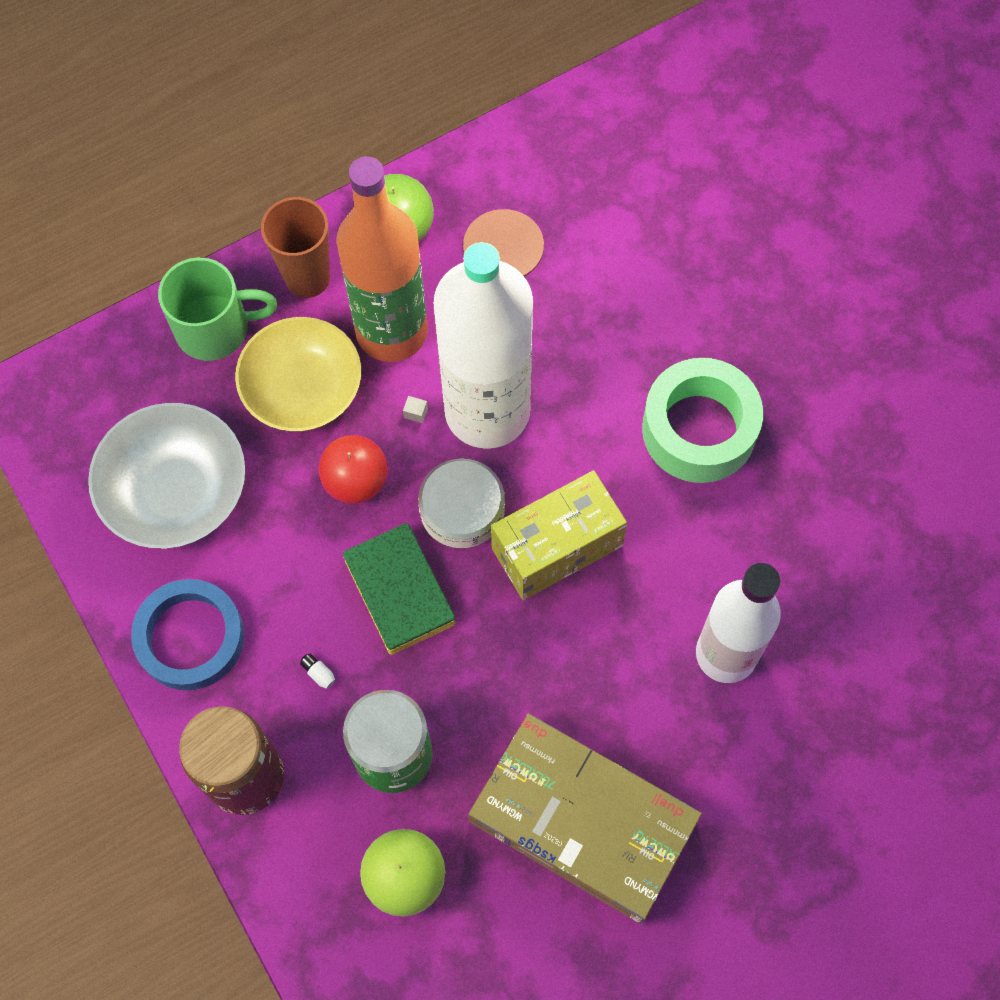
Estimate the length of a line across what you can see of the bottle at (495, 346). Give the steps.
Actual size ≈ 8.4 cm
Edge pixels: (438, 346), (531, 346)
Size in the image = 531 - 438 = 93 px
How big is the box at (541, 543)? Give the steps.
Actual size ≈ 12.3 cm
Edge pixels: (502, 565), (614, 504)
Size in the image = √((614 - 502)² + (565 - 504)²) = 128 px
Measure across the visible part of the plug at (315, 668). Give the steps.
Actual size ≈ 3.9 cm
Edge pixels: (303, 656), (331, 685)
Size in the image = √((331 - 303)² + (685 - 656)²) = 40 px
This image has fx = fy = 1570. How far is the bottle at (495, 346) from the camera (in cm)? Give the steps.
Distance = focal length × actual size / size in the image = 1570 × 8.4 / 93 = 141.8 cm
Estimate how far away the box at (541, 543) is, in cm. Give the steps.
Distance = focal length × actual size / size in the image = 1570 × 12.3 / 128 = 150.9 cm
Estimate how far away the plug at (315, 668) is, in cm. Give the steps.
Distance = focal length × actual size / size in the image = 1570 × 3.9 / 40 = 153.1 cm
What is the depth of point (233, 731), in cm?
135.2
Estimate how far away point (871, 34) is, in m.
1.770
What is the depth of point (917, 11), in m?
1.780
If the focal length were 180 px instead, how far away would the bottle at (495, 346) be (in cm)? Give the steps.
Distance = focal length × actual size / size in the image = 180 × 8.4 / 93 = 16.3 cm
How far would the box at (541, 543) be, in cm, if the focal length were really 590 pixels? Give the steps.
Distance = focal length × actual size / size in the image = 590 × 12.3 / 128 = 56.7 cm
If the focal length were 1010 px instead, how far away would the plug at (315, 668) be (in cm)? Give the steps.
Distance = focal length × actual size / size in the image = 1010 × 3.9 / 40 = 98.5 cm
